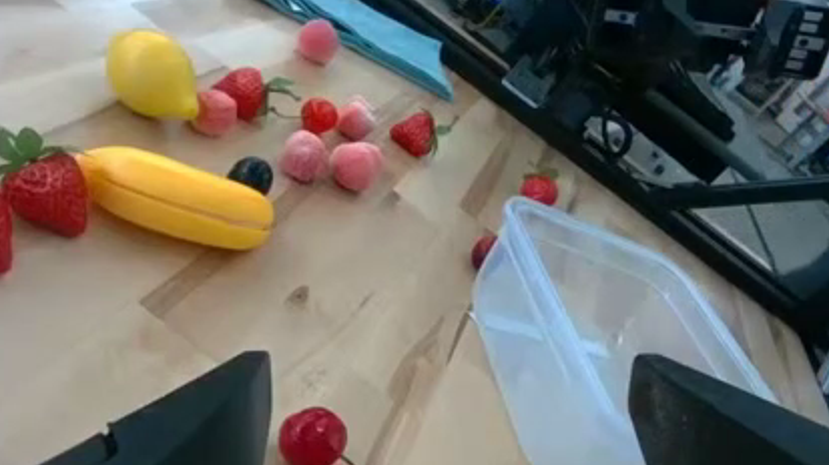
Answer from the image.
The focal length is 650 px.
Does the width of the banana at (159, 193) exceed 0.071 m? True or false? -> false
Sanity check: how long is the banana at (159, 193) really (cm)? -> 10.2
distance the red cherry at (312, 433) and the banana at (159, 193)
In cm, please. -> 14.6
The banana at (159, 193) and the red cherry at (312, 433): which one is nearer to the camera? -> red cherry
